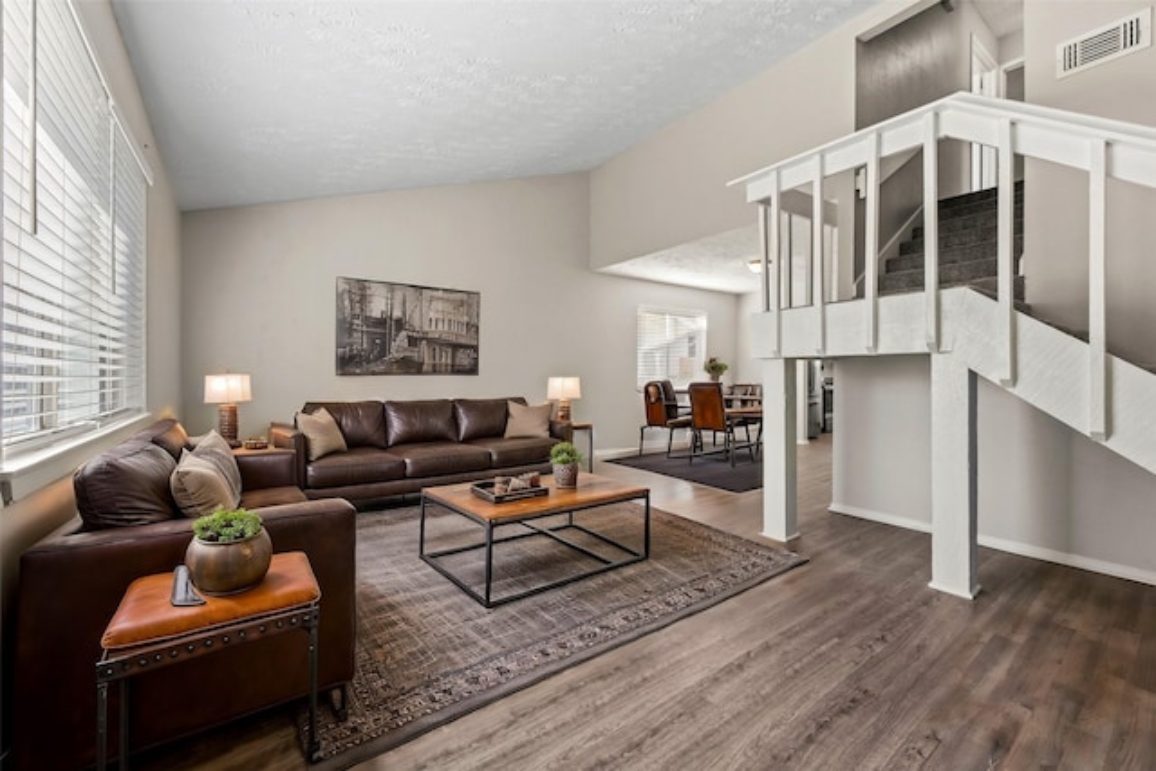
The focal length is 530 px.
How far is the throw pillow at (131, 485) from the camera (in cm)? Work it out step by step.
Opposite edges: (73, 486), (170, 487)
Actual span ≈ 29.7 cm
Apparent span = sqrt((170 - 73)^2 + (487 - 486)^2) = 97 px
Depth = focal length * actual span / apparent span = 530 * 29.7 / 97 = 162.3 cm
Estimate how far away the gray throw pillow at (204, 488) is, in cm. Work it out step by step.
Opposite edges: (172, 497), (238, 497)
Actual span ≈ 22.8 cm
Apparent span = 238 - 172 = 66 px
Depth = focal length * actual span / apparent span = 530 * 22.8 / 66 = 183.1 cm
